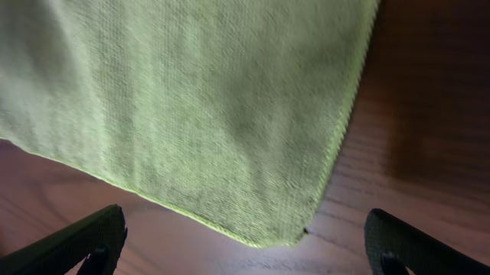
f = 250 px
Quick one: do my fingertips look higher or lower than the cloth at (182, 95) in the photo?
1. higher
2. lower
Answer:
2. lower
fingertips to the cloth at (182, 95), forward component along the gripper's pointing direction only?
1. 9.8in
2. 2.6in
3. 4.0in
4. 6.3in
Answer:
2. 2.6in
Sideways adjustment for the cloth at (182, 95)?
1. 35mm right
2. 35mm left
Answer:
2. 35mm left
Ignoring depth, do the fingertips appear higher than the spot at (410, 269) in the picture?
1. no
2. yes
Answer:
2. yes
